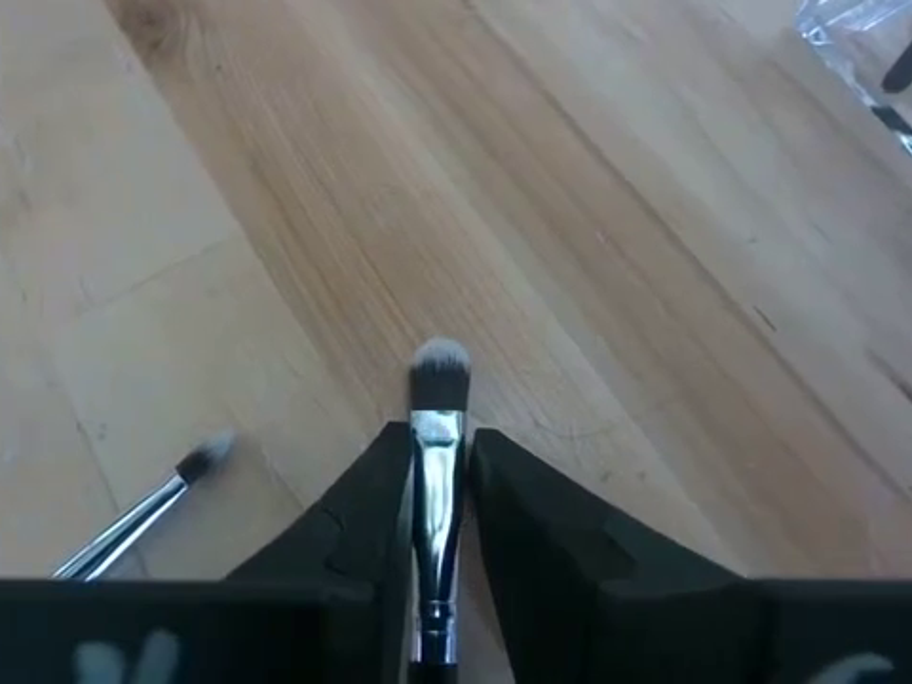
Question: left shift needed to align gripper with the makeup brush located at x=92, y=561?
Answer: yes

